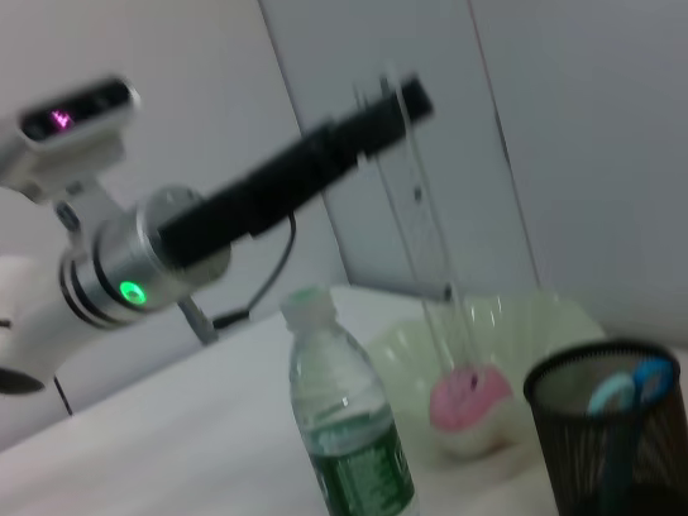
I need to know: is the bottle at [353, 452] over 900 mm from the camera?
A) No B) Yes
A
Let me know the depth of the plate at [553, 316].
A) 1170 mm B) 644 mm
B
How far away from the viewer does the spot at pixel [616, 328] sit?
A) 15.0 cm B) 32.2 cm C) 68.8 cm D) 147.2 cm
C
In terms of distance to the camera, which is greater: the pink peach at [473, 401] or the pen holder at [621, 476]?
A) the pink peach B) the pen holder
A
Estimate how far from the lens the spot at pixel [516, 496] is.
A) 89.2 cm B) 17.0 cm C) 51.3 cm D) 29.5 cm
C
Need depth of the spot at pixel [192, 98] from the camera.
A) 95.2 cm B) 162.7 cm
A
